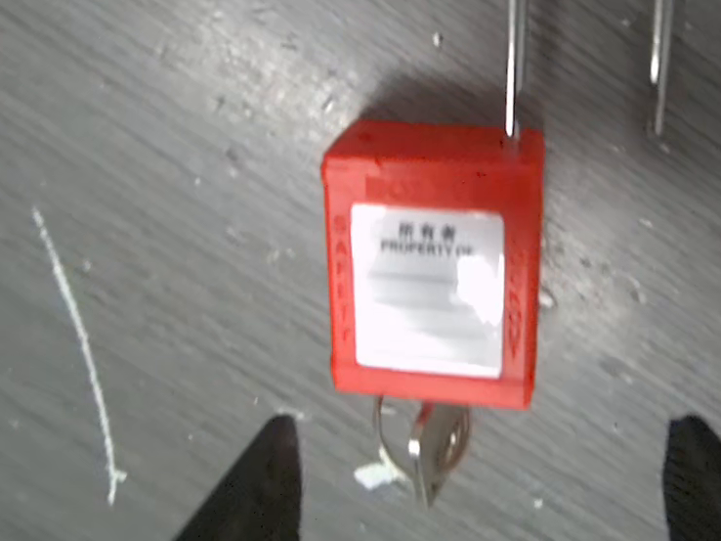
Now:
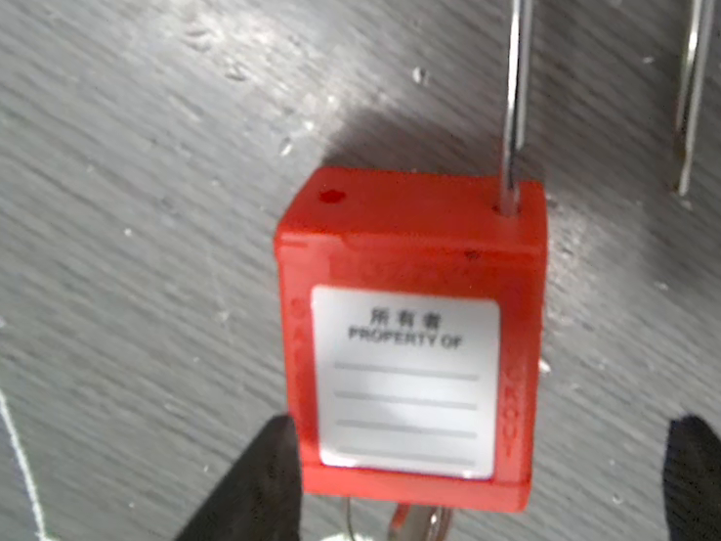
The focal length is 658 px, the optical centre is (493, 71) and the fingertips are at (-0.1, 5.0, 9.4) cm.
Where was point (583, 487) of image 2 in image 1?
[586, 416]
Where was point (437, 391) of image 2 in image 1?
[453, 297]
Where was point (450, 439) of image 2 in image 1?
[465, 341]
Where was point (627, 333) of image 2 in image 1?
[619, 267]
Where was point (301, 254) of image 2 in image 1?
[343, 177]
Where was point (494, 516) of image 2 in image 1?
[506, 441]
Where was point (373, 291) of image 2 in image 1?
[401, 207]
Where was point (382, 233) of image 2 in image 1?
[408, 159]
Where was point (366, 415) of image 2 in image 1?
[395, 320]
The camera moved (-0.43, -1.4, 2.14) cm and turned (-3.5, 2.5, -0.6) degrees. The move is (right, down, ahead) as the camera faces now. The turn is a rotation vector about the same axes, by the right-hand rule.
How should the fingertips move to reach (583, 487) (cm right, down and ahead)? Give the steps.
In image 1: (586, 416)
Lens distortion: small
Without the rotation = (586, 416) rotated by (3.5, -2.5, 0.6) degrees = (551, 365)
Shift in y = 365 - 487 = -122 px
Pixels from centre = 365 - 71 = 294 px
Depth = (focal length · move down - pixels from centre · move ahead) / shift = (658 · (-1.4) - 294 · 2.14) / (-122) = (-921.2 - 629.16) / (-122) = -1550.36 / (-122) = 12.7 cm
Right of the camera ≈ 1.8 cm
Down from the camera ≈ 7.5 cm
From the fingertips = (right, down, depth) - fingertips = (1.8, 7.5, 12.7) - (-0.1, 5.0, 9.4) = (1.9, 2.5, 3.3) cm
Between the fingers? no
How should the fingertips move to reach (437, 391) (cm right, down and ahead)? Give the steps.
In image 1: (453, 297)
Lens distortion: small
Without the rotation = (453, 297) rotated by (3.5, -2.5, 0.6) degrees = (423, 253)
Shift in y = 253 - 391 = -138 px
Pixels from centre = 253 - 71 = 182 px
Depth = (focal length · move down - pixels from centre · move ahead) / shift = (658 · (-1.4) - 182 · 2.14) / (-138) = (-921.2 - 389.48) / (-138) = -1310.68 / (-138) = 9.5 cm
Right of the camera ≈ -0.8 cm
Down from the camera ≈ 4.3 cm
From the fingertips = (right, down, depth) - fingertips = (-0.8, 4.3, 9.5) - (-0.1, 5.0, 9.4) = (-0.7, -0.7, 0.1) cm
Between the fingers? yes
